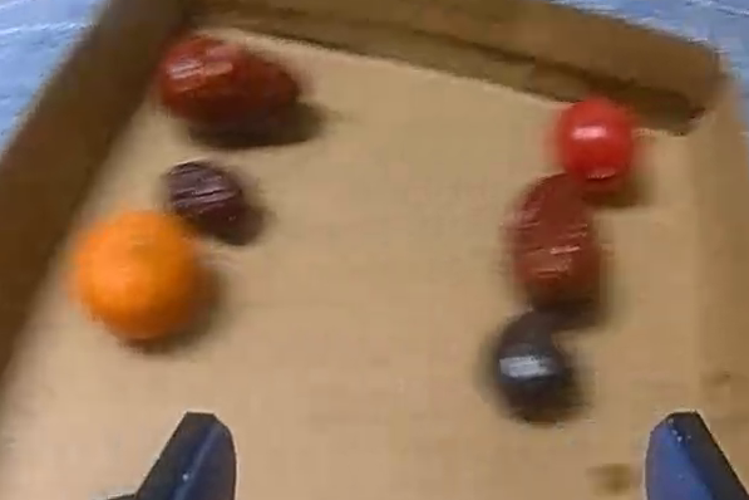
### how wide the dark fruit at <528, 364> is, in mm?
approximately 19 millimeters

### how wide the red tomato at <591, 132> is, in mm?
approximately 24 millimeters

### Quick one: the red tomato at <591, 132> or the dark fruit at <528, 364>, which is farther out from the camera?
the red tomato

